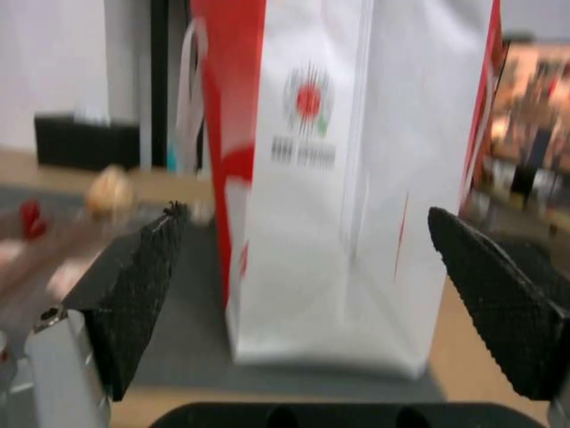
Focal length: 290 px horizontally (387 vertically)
Measured from the camera, the closer of the white-and-red takeout bag at 350,195 and point 429,333 is the white-and-red takeout bag at 350,195.
Measured from the camera, the closer of point 16,98 and point 293,150 is point 293,150.
Measured from the camera, the closer of point 429,261 and point 291,25 is point 291,25.
The estimated depth of point 370,24 from the camera is 25.5 centimeters.
Point 250,244 has a depth from the camera of 28.5 centimeters.
The straight-line distance between the white-and-red takeout bag at 350,195 and point 370,24 is 11.6 centimeters.
Going straight from point 429,261 to point 250,244 covers 18.1 centimeters.
